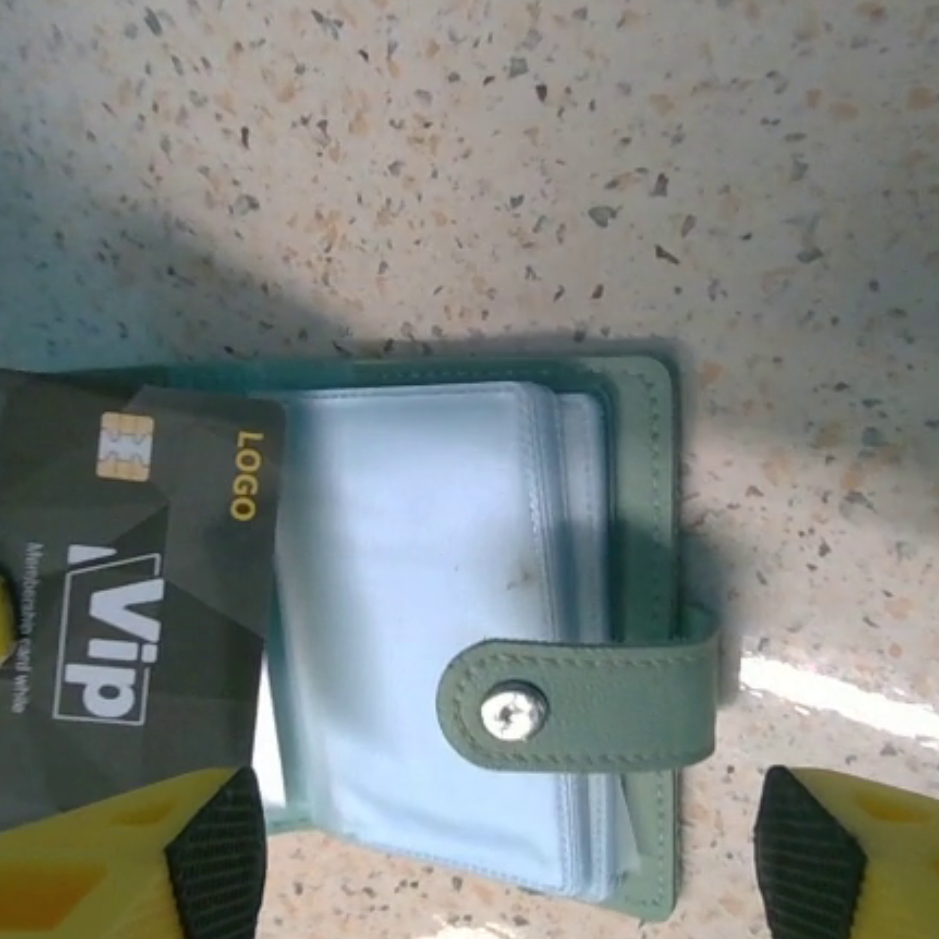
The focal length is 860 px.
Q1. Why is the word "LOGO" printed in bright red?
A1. It isn't red; the word "LOGO" is printed in yellow.

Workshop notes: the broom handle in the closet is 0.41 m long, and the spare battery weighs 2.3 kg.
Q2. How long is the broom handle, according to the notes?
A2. 0.41 m

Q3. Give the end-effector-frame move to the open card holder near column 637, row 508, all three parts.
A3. right: 2.1 centimeters, up: 0.9 centimeters, forward: 5.5 centimeters

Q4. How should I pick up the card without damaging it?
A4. Grip it gently by its edges and avoid bending it or scratching the chip.

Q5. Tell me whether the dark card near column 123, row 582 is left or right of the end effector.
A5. left

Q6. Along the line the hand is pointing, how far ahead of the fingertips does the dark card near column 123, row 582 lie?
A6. 5.3 centimeters

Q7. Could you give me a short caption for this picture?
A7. Gripper over a wallet and VIP card

